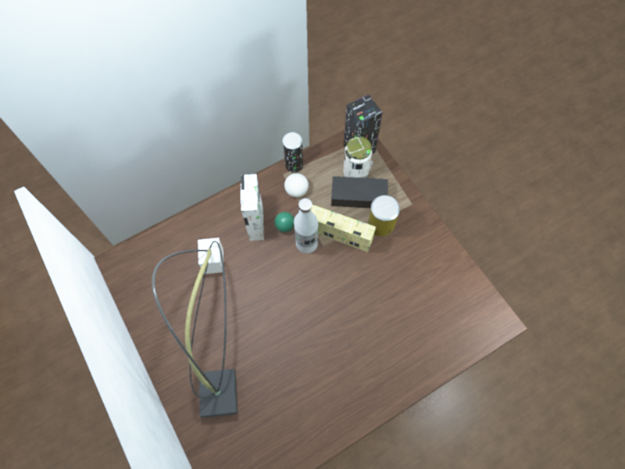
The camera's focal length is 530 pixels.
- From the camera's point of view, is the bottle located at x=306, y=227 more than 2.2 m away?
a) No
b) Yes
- a
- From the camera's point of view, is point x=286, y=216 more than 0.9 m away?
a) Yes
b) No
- a
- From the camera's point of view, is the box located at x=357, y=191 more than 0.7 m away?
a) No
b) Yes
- b
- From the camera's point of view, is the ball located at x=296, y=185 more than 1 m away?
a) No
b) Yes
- b
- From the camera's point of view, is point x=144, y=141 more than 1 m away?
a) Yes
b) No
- a
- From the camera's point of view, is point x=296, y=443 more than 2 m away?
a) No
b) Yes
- a
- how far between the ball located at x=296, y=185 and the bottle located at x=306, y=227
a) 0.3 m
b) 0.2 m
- b
